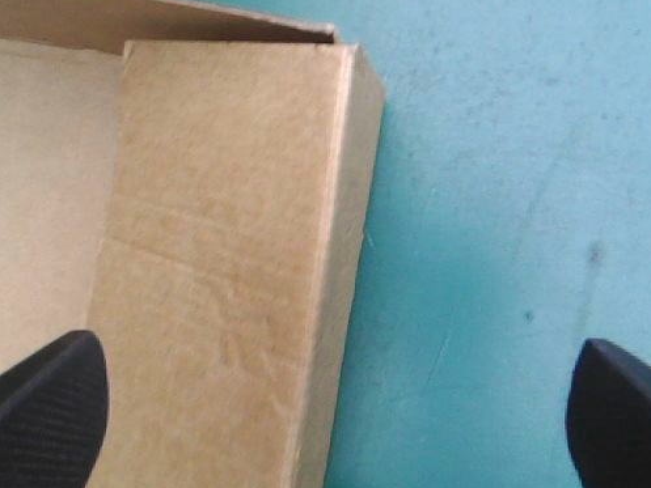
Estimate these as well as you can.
Seen from the camera, which is farther off, the point at <286, 465> or the point at <77, 245>?
=> The point at <77, 245>
nearer the camera? the point at <191, 105> or the point at <508, 254>
=> The point at <191, 105>
Now find how far the point at <301, 420> is from the point at <191, 105>. Report lengths in centimetres. No need to be exact.
=> Approximately 11 centimeters
Which is at a greater distance from the camera, the point at <85, 245> or the point at <301, 420>?
=> The point at <85, 245>
What's the camera's distance to the point at <607, 37>? Report lengths in centimetres. No need to be exact.
=> Approximately 27 centimeters
need distance the point at <85, 245> to the point at <286, 465>
Report lengths in centimetres. No need to be exact.
=> Approximately 16 centimeters
How far off is the point at <607, 37> from the point at <77, 245>? Report lengths in centimetres. No need to be exact.
=> Approximately 25 centimeters
